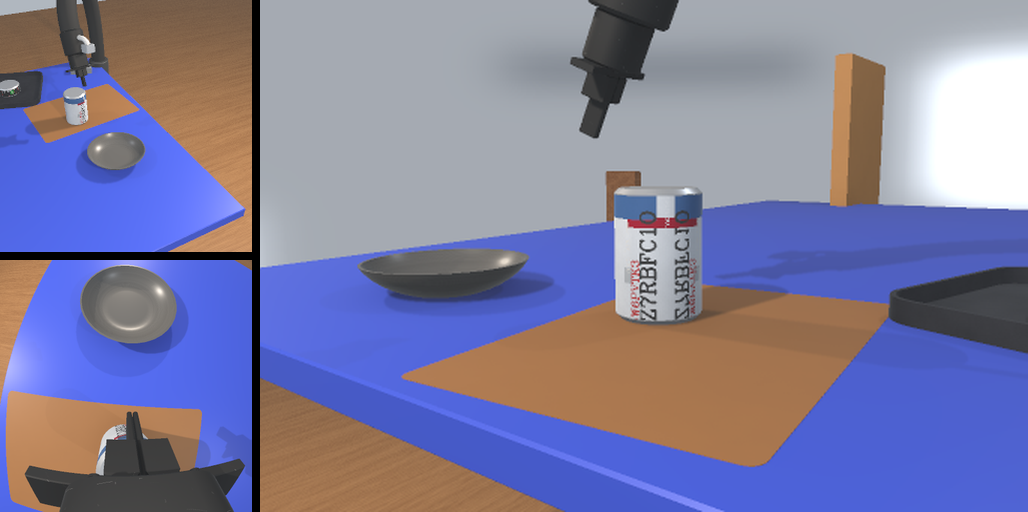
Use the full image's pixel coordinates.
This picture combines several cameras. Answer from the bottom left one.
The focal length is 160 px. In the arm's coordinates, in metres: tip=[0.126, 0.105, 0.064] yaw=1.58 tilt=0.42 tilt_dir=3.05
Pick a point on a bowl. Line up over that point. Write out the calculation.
Bowl: at (128, 303)
Spot straight below the gripper: (118, 408)
Error right in the image ≈ 0.016 m
Error up in the image ≈ 0.190 m
Image right, in the arm's axes = (cos(yaw), sin(yaw)) = (cos(1.58), sin(1.58)) = (-0.009, 1.000)
Image up, in the arm's axes = (-sin(yaw), cos(yaw)) = (-1.000, -0.009)
Move = error right × image right + error up × image up = 0.016 × (-0.009, 1.000) + 0.190 × (-1.000, -0.009) = (-0.190, 0.014) m
Goal = tip + move = (0.126, 0.105) + (-0.190, 0.014) = (-0.064, 0.119) m
Distance to move = √((-0.190)² + 0.014²) = 0.191 m
Already lined up (within 0.02 m)? 0.191 ≥ 0.02, so no
